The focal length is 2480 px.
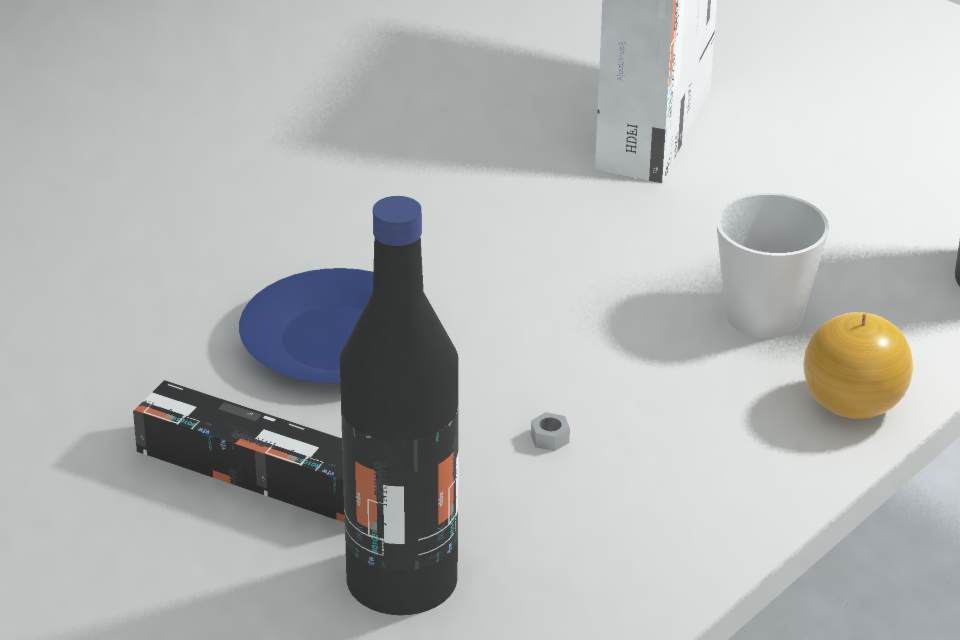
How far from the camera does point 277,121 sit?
2169 mm

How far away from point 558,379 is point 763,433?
16.2 cm

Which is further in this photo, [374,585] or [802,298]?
[802,298]

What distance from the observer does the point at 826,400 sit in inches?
71.33

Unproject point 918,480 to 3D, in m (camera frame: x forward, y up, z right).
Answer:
(2.836, -0.184, 0.501)

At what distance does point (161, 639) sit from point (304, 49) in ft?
2.56

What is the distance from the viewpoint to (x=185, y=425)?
176.2 centimetres

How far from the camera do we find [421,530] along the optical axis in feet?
5.32

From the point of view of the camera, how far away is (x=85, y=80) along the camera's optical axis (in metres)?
2.22

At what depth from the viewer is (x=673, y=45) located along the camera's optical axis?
6.643 feet

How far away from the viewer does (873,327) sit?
1806mm

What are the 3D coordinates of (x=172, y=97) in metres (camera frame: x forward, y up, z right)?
(2.200, 0.197, -0.273)

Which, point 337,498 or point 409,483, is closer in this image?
point 409,483

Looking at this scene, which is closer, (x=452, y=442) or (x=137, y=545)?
(x=452, y=442)

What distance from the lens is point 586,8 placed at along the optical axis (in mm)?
2337

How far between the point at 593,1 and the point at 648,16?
34.9cm

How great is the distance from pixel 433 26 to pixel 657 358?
541mm
